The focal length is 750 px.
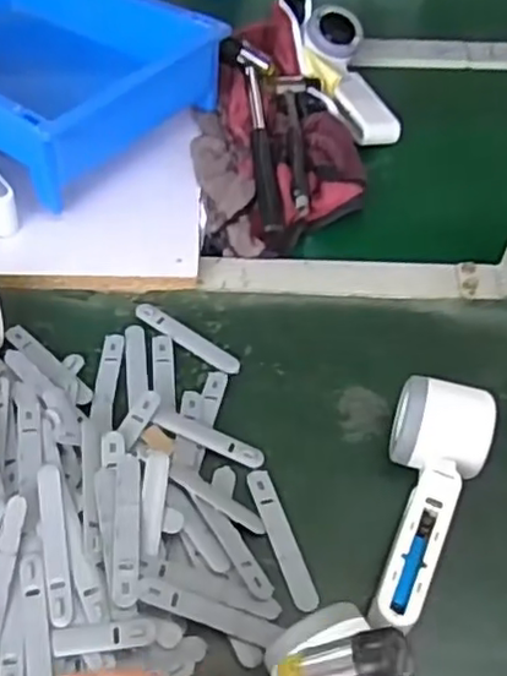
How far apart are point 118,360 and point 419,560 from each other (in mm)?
255

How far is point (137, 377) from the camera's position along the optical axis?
543 mm

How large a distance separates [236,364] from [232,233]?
126 millimetres

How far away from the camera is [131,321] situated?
1.898 feet

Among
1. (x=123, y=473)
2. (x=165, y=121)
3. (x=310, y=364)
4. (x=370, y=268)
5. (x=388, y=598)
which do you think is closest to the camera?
(x=388, y=598)

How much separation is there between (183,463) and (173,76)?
358mm

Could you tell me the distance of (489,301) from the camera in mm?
594

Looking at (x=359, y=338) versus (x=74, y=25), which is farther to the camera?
(x=74, y=25)

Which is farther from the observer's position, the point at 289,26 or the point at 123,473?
the point at 289,26

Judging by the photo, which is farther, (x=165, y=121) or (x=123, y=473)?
(x=165, y=121)

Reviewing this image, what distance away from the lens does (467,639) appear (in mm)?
415

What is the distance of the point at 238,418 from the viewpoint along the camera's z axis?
52.7 cm

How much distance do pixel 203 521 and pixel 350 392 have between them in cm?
15.2

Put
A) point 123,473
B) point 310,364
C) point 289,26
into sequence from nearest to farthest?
point 123,473 → point 310,364 → point 289,26

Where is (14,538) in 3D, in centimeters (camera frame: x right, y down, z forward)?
(-14.3, 12.0, 43.3)

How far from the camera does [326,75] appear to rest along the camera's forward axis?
76.9 cm

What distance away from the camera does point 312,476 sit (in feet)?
1.64

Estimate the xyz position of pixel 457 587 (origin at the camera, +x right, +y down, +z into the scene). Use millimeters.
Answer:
(115, 142, 431)

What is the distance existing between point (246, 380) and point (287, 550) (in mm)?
135

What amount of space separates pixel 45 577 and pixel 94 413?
0.13 meters

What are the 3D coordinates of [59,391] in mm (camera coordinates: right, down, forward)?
(-137, 38, 517)

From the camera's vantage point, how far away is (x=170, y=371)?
1.800 ft

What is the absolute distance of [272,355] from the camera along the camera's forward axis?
566mm
